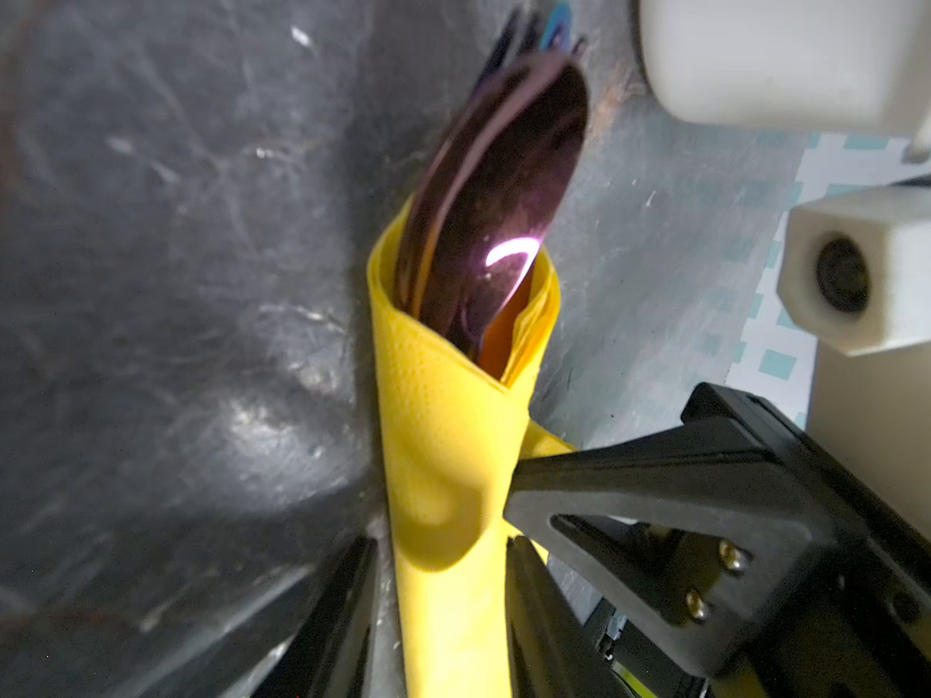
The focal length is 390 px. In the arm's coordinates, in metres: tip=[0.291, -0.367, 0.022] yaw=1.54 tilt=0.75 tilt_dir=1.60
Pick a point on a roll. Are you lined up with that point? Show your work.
Roll: at (445, 472)
Spot straight below the gripper: (431, 561)
Error right in the picture ~ 0.002 m
Error up in the picture ~ 0.025 m
Picture right, in the arm's axes = (cos(yaw), sin(yaw)) = (cos(1.54), sin(1.54)) = (0.031, 1.000)
Picture up, in the arm's axes = (-sin(yaw), cos(yaw)) = (-1.000, 0.031)
Move = error right * picture right + error up * picture up = 0.002 * (0.031, 1.000) + 0.025 * (-1.000, 0.031) = (-0.025, 0.003) m
Goal = tip + move = (0.291, -0.367) + (-0.025, 0.003) = (0.266, -0.364) m
Length of the move = sqrt((-0.025)**2 + 0.003**2) = 0.025 m
Lined up (within 0.02 m)? 0.025 >= 0.02, so no
